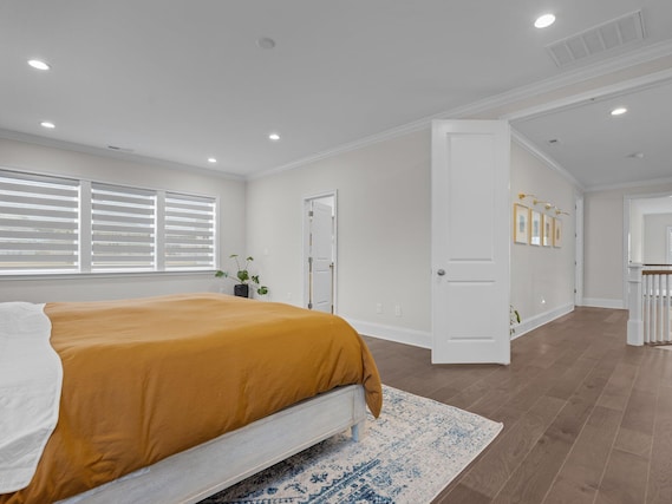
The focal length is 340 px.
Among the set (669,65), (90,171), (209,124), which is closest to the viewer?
(669,65)

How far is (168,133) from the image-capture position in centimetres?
435

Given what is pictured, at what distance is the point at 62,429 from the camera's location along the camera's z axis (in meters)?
1.03

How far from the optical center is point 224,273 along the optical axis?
6147mm

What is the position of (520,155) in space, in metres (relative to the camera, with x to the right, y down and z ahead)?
(2.42, -1.27, 4.49)

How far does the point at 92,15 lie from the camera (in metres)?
2.26

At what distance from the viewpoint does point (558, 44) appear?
2.51 m

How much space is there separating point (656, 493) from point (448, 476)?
2.94 ft

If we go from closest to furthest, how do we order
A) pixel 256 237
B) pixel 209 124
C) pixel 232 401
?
pixel 232 401 → pixel 209 124 → pixel 256 237

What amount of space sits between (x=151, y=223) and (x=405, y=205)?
3.97m

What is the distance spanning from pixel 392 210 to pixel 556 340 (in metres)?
2.56

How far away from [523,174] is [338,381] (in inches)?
162

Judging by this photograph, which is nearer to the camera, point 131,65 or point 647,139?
point 131,65

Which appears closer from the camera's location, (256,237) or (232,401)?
(232,401)

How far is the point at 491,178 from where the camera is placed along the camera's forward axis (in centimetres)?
334

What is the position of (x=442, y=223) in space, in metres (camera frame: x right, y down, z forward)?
(1.05, -0.28, 3.39)

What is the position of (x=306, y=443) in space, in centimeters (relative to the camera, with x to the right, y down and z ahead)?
(-15, 95, 171)

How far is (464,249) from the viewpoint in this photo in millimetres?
3381

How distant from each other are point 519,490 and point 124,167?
587 centimetres

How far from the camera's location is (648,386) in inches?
108

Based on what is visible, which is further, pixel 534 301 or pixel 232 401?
pixel 534 301

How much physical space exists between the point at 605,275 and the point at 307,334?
768 centimetres

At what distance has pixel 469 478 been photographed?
165cm
